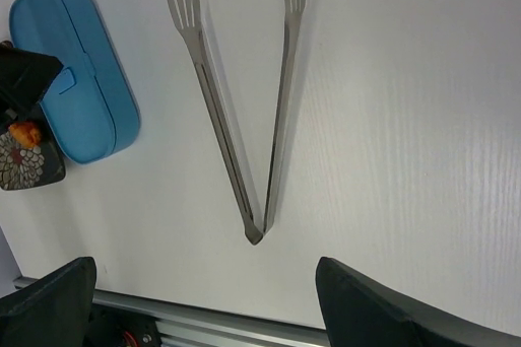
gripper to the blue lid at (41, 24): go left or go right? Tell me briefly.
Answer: Easy: left.
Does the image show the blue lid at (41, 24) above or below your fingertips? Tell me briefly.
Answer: The blue lid at (41, 24) appears above the fingertips in the image.
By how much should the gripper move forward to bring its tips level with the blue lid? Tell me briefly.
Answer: Looks like 0.340 metres.
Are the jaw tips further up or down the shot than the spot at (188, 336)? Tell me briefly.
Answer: In the shot, the jaw tips appear further up.
